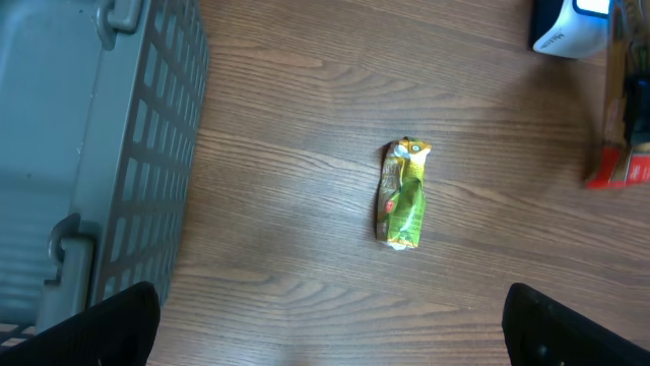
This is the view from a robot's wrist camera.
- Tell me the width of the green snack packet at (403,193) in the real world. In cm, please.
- 5.7 centimetres
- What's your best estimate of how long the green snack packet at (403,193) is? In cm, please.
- 13.9 centimetres
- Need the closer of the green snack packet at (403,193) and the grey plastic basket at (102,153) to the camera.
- the grey plastic basket
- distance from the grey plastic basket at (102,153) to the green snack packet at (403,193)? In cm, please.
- 30.5 centimetres
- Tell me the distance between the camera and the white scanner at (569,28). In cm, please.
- 41.9 centimetres
